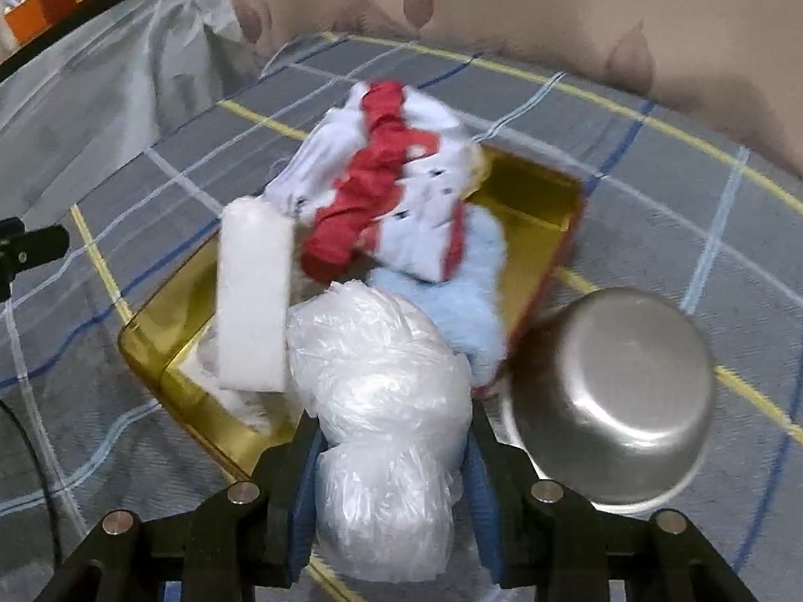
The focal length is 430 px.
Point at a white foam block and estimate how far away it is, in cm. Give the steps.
Position in the image: (257, 239)
Edges: (248, 391), (258, 198)
Span in the image = √((258 - 248)² + (391 - 198)²) = 193 px
Actual span ≈ 7.4 cm
Distance = focal length × actual span / span in the image = 430 × 7.4 / 193 = 16.5 cm
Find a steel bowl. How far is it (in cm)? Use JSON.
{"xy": [609, 389], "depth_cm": 16.7}
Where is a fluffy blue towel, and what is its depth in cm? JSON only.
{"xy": [462, 308], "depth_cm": 16.4}
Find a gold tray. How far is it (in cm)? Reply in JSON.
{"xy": [535, 201], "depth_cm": 26.8}
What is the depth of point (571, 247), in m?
0.27
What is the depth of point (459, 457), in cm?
9.9
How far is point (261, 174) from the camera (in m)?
0.35
